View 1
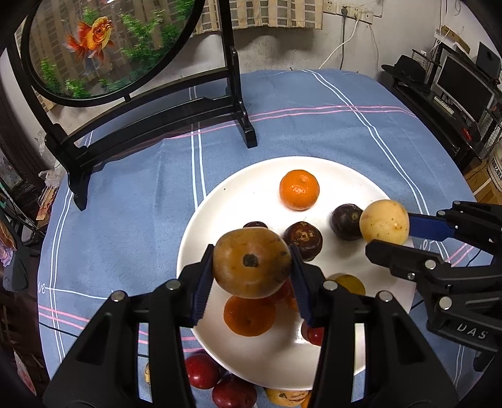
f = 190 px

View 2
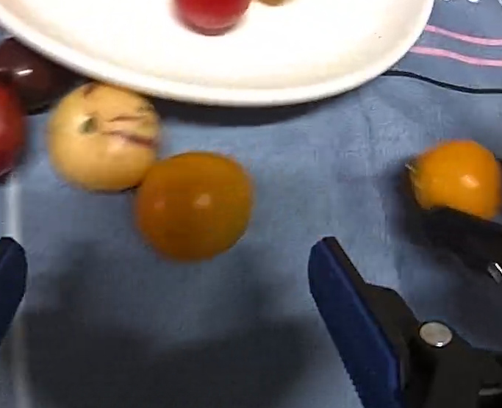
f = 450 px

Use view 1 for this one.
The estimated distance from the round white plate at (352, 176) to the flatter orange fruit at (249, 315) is 7.6 inches.
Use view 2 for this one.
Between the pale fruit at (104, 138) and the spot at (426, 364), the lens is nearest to the spot at (426, 364).
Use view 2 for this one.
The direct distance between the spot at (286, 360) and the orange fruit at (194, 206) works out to 2.9 inches.
